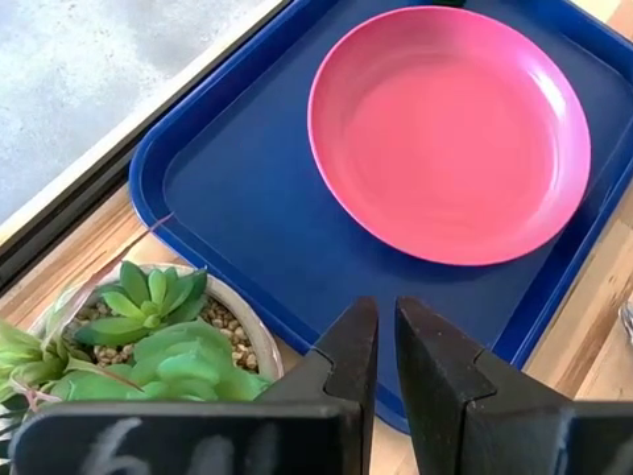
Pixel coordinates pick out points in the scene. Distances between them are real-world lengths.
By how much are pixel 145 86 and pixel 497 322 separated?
136.2 centimetres

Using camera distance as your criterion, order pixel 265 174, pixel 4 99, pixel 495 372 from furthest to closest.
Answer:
pixel 4 99 → pixel 265 174 → pixel 495 372

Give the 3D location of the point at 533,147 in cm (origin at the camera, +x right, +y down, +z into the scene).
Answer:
(20.6, -8.6, 39.0)

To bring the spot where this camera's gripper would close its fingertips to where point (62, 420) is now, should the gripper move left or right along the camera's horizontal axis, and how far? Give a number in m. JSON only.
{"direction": "left", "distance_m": 0.040}

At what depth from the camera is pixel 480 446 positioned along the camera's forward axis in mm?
54

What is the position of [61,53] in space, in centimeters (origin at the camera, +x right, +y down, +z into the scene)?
(-80.5, -58.3, 141.5)

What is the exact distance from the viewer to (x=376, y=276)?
35.9 centimetres

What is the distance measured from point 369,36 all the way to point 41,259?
33.6 cm

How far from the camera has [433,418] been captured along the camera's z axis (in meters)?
0.072

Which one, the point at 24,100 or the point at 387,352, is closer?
the point at 387,352

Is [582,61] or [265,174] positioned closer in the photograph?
[265,174]

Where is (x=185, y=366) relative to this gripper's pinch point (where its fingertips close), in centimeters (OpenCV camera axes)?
(-7.4, 3.4, 7.6)

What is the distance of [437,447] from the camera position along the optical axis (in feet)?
0.231

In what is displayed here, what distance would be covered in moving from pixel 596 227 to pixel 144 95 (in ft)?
4.458

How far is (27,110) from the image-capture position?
1353mm

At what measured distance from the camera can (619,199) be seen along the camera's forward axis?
367mm

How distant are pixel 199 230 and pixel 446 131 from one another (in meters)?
0.239

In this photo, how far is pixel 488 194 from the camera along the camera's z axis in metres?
0.374

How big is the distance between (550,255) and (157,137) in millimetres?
357

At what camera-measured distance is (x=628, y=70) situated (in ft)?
1.402

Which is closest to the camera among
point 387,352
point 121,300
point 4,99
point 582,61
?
point 121,300

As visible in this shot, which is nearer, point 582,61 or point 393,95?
point 393,95

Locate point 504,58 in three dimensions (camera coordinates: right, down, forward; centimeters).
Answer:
(18.4, -17.5, 40.4)

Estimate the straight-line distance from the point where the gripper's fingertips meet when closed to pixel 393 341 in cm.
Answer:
24.6

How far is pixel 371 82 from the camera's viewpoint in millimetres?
397

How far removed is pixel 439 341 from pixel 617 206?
416mm

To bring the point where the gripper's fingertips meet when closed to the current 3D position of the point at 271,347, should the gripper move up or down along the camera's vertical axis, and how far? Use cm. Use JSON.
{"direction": "down", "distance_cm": 3.7}
